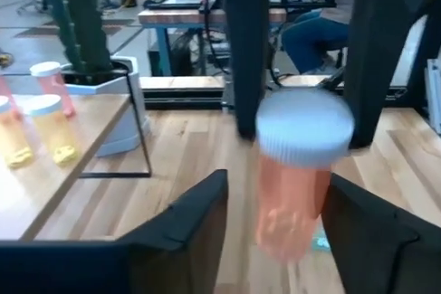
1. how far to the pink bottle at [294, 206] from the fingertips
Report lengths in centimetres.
1.8
